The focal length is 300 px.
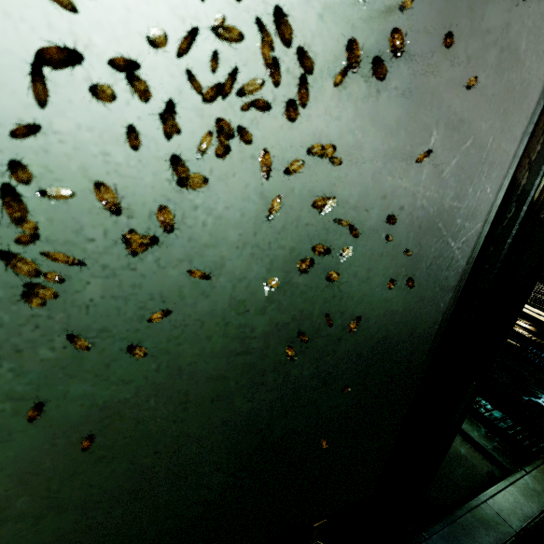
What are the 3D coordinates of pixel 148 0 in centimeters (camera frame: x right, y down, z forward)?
(-14, -32, 34)

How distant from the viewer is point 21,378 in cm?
44

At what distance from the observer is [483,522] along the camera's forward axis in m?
2.39

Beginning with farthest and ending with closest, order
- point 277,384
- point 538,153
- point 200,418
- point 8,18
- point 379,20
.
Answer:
point 538,153 → point 277,384 → point 200,418 → point 379,20 → point 8,18

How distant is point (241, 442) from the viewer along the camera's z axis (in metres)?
0.72

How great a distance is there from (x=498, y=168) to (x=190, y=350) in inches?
33.9

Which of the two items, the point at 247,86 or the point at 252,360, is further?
the point at 252,360

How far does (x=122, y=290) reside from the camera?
18.1 inches

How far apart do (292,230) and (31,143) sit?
1.27 ft

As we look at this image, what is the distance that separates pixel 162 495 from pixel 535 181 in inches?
49.8

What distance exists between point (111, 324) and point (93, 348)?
48 mm

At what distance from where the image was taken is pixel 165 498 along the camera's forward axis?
68cm

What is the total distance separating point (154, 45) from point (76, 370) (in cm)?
46

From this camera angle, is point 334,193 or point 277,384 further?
point 277,384

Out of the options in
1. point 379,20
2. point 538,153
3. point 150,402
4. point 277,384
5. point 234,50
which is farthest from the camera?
point 538,153

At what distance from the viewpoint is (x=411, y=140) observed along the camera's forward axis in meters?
0.59

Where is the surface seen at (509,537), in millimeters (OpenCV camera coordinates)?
(1813, 2024, 2323)

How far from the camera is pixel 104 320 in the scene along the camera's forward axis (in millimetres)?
465

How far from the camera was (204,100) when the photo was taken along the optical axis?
0.31 meters

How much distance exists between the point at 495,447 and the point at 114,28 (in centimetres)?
448

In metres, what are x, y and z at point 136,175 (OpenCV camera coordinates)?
(-0.19, -0.13, 0.41)

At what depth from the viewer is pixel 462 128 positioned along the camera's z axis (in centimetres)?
65
